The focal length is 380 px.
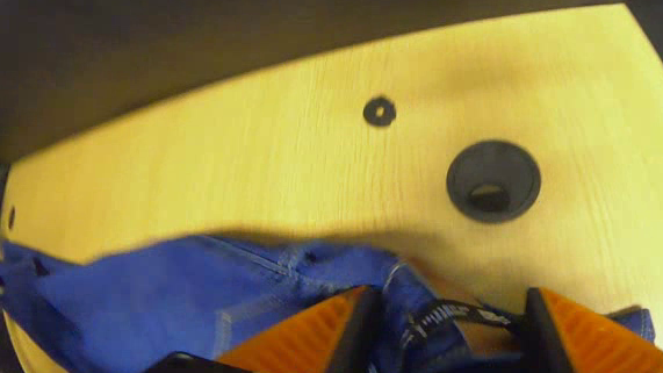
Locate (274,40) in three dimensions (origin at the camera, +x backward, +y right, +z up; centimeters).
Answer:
(-26.6, -5.0, 12.3)

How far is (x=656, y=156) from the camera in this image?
0.174 m

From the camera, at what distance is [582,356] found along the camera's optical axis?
0.078 metres

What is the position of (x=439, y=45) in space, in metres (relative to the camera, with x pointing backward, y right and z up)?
(-0.256, 0.078, 0.122)

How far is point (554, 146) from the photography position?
8.12 inches

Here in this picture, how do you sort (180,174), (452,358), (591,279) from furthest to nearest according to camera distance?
(180,174), (591,279), (452,358)

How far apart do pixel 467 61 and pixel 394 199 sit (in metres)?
0.126

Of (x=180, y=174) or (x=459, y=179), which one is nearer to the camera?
(x=459, y=179)

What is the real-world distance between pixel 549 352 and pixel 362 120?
0.704 ft

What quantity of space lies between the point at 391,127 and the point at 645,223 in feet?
0.618

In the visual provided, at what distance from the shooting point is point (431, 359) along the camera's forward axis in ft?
0.370

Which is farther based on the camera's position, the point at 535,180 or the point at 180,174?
the point at 180,174

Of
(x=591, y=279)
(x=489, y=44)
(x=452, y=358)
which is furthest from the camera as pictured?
(x=489, y=44)

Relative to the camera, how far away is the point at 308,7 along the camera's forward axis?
221 mm

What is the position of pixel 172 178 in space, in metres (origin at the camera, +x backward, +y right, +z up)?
(-0.330, -0.153, 0.004)

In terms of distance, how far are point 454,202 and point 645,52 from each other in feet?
0.648

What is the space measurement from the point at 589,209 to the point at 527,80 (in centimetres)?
11.1

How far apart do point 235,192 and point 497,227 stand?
0.651ft

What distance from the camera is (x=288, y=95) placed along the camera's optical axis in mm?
302

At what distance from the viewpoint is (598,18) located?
20.3 centimetres

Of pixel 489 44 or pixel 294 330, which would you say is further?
pixel 489 44

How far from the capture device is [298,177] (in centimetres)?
27.4

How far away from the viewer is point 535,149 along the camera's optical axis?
21.1 cm
